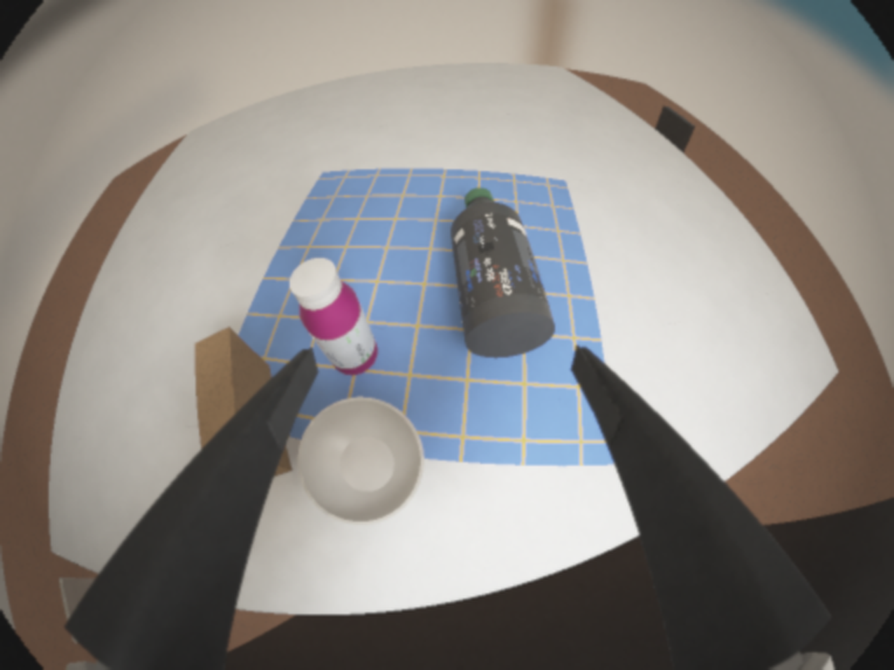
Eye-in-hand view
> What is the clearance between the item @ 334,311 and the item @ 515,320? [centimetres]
7 centimetres
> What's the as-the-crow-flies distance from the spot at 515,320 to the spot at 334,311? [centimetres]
12 centimetres
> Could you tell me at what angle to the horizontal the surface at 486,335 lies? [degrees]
90°
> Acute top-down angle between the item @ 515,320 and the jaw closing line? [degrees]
86°
